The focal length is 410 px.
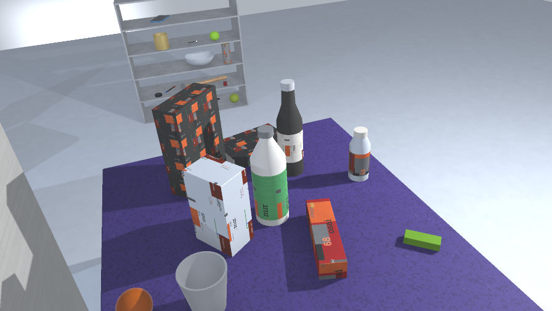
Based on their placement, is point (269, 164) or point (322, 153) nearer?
point (269, 164)

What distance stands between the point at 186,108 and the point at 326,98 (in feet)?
6.874

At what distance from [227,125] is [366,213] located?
1833mm

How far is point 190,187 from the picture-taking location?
73.6 cm

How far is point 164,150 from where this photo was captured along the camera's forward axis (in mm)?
877

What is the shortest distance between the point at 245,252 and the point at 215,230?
2.87 inches

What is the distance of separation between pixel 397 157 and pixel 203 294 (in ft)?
5.682

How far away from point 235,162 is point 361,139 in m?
0.310

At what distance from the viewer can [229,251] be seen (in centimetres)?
76.0

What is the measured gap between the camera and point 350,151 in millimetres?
916

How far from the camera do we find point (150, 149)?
238.8cm

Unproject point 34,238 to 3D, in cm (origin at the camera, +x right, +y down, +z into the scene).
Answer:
(-57.7, 19.8, 96.8)

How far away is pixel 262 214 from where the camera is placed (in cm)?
82.3

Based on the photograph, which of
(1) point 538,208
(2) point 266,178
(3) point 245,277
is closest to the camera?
(3) point 245,277

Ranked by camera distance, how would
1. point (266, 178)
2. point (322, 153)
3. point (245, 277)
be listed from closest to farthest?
point (245, 277) < point (266, 178) < point (322, 153)

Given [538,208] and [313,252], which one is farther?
[538,208]

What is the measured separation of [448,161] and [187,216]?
64.22 inches

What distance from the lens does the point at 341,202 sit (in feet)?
2.894

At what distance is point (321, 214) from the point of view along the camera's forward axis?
0.793 m

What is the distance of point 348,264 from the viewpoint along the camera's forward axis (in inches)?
28.85

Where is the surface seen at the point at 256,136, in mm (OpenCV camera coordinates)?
(-52, -52, 1093)

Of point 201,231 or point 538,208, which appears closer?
point 201,231

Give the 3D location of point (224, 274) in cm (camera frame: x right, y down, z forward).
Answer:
(-7.9, 18.1, 61.9)
